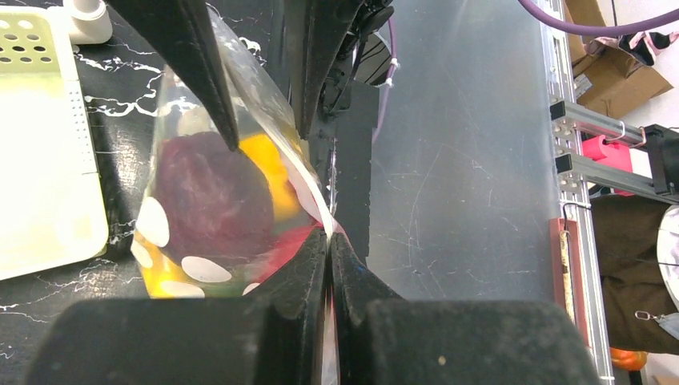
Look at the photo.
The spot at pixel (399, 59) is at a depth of fifty-three centimetres.
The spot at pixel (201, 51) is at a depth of eleven centimetres.
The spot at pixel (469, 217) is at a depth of fifty-two centimetres.
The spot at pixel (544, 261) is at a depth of fifty-seven centimetres.
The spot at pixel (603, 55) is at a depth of one hundred eighty centimetres.
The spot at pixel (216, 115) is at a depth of fourteen centimetres.
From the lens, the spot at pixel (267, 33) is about forty-five centimetres away.
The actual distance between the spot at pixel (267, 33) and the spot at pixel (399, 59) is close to twenty-one centimetres.
